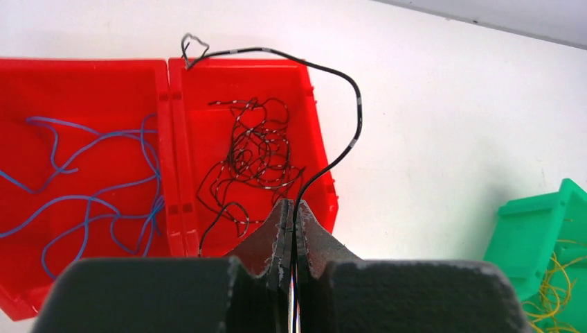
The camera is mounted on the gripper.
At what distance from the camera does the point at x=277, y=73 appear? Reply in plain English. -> Somewhere near 0.273 m.
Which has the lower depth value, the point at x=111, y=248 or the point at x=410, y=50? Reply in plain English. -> The point at x=111, y=248 is in front.
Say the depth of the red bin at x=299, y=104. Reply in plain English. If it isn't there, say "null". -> About 0.278 m.
